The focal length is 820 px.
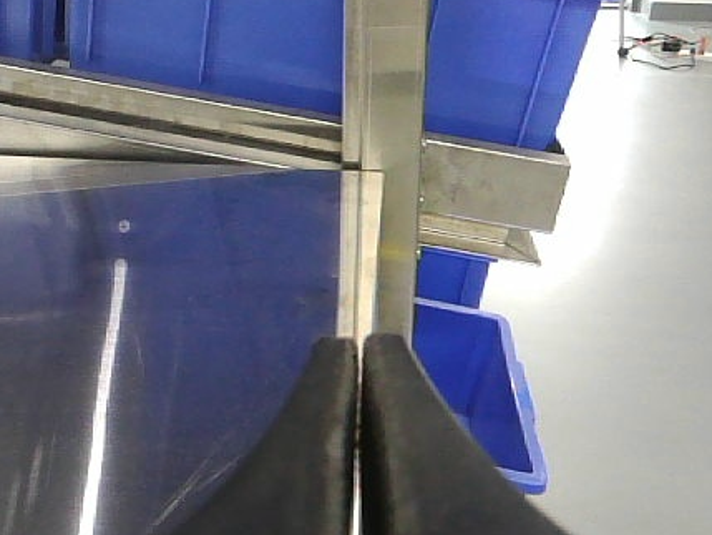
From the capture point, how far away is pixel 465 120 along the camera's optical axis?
2.379 feet

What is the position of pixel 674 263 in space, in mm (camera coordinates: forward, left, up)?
(2228, -856, 13)

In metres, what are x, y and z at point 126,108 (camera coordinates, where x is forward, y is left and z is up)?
(0.695, 0.196, 0.136)

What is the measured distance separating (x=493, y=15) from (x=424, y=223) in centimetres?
19.1

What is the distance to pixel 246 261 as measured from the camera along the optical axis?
1.685 ft

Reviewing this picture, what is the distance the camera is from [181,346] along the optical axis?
430mm

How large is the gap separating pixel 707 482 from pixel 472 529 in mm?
1594

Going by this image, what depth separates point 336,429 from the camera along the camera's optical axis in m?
0.09

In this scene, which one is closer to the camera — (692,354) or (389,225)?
(389,225)

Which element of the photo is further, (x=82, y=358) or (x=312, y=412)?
(x=82, y=358)

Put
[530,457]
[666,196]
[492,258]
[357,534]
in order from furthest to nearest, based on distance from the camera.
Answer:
[666,196], [530,457], [492,258], [357,534]

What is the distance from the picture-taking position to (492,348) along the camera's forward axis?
1248mm

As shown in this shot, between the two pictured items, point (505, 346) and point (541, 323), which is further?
point (541, 323)

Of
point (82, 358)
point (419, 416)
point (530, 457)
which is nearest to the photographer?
point (419, 416)

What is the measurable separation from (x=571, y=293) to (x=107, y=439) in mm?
1827

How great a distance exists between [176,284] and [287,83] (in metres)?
0.29

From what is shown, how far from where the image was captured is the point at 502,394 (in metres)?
1.17

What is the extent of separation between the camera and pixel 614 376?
177.7 centimetres

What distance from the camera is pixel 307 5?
2.253 ft

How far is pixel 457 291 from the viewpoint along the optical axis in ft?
4.52

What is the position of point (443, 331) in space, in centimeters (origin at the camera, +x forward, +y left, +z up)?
(126.3, -13.4, -9.6)

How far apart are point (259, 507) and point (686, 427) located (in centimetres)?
171.1

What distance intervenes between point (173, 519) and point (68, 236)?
0.27m
